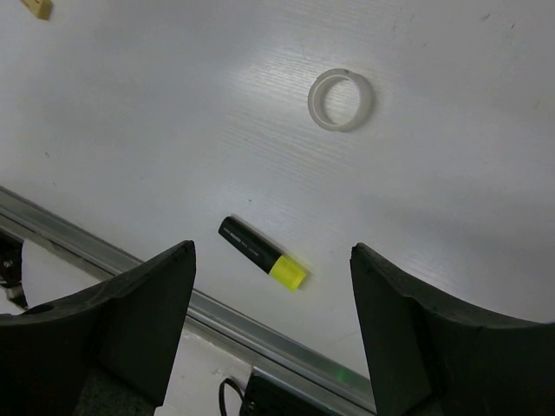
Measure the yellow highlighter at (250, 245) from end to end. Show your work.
True span ≈ 10.5 cm
Endpoints: (221, 224), (301, 281)
Span in pixels = √((301 - 221)² + (281 - 224)²) = 98 px
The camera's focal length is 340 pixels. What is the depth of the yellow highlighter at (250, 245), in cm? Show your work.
Distance = focal length × true span / span in pixels = 340 × 10.5 / 98 = 36.4 cm
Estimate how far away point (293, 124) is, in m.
0.321
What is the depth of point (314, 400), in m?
0.387
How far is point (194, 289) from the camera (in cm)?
41.9
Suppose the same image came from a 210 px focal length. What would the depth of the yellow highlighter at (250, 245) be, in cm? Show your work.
Distance = focal length × true span / span in pixels = 210 × 10.5 / 98 = 22.5 cm
